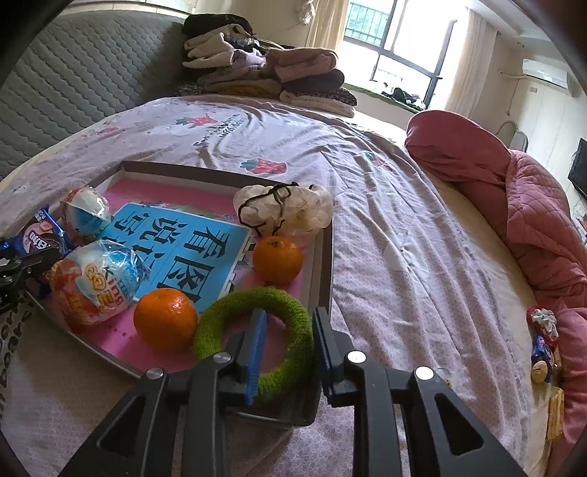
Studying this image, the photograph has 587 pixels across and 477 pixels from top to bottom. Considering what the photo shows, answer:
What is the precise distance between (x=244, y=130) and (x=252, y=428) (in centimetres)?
51.9

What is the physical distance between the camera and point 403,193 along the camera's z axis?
1.213 feet

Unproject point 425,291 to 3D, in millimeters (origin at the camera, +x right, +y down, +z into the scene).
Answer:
(140, 37, 204)

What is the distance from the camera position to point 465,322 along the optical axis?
0.17m

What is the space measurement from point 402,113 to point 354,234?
2.77 meters

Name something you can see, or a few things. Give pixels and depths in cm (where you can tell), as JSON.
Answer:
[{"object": "pink quilt", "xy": [514, 191]}, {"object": "green fuzzy ring", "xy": [294, 330]}, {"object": "white pouch", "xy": [290, 209], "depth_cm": 15.9}]

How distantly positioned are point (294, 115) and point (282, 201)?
625 mm

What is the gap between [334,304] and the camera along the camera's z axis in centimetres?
17.9

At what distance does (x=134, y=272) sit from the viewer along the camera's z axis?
0.12 m

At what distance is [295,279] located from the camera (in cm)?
18.3

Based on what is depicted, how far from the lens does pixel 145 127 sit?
40.0cm

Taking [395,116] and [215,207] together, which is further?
[395,116]

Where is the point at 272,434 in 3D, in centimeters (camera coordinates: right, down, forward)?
(-1.1, 10.3, 10.1)

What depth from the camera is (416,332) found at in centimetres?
16.1

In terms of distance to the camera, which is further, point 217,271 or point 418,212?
point 418,212

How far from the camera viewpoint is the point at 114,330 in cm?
11.6

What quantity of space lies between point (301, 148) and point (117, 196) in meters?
0.34

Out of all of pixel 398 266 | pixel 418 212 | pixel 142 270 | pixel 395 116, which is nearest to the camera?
pixel 142 270
